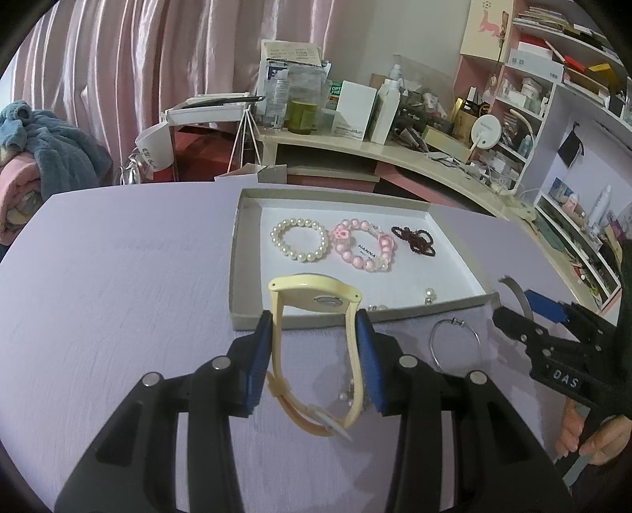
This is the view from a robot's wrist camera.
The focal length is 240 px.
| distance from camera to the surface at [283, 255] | 26.0 cm |
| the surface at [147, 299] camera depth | 18.8 cm |
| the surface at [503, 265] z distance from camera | 33.9 cm |
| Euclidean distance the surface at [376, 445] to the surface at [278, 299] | 13.5 cm |
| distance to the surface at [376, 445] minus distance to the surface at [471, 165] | -65.7 cm |
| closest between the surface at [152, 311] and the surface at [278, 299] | The surface at [278, 299] |
